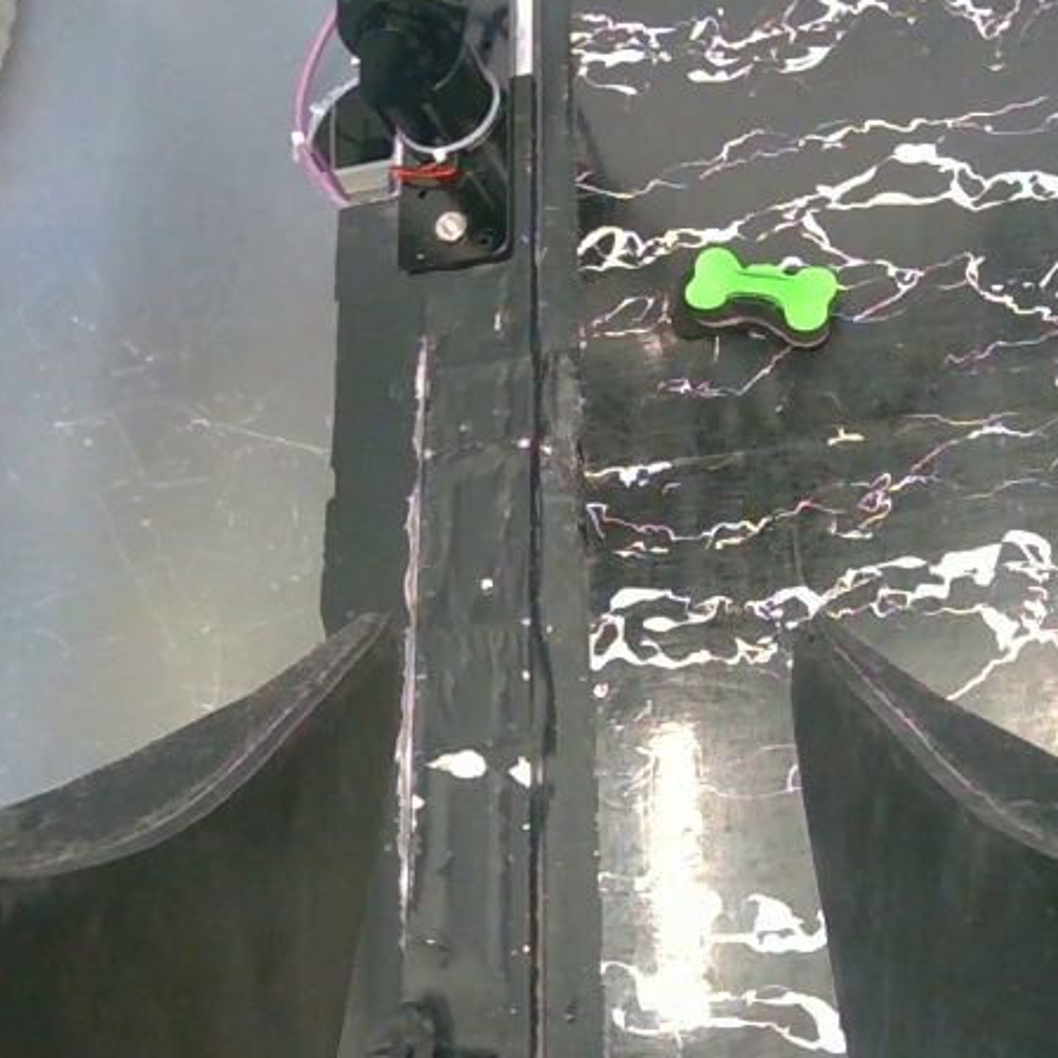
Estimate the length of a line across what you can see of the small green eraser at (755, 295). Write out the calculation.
Physical size: about 7.4 cm
Opposite edges: (688, 282), (831, 310)
Size in the image = sqrt((831 - 688)^2 + (310 - 282)^2) = 146 px
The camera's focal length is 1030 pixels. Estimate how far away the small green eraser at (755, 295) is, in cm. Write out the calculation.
Distance from the camera = focal length * physical size / size in the image = 1030 * 7.4 / 146 = 52.2 cm
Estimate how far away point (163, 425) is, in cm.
61.9
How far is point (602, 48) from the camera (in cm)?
61.0
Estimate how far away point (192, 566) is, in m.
0.58
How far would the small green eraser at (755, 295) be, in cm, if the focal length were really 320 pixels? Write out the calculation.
Distance from the camera = focal length * physical size / size in the image = 320 * 7.4 / 146 = 16.2 cm
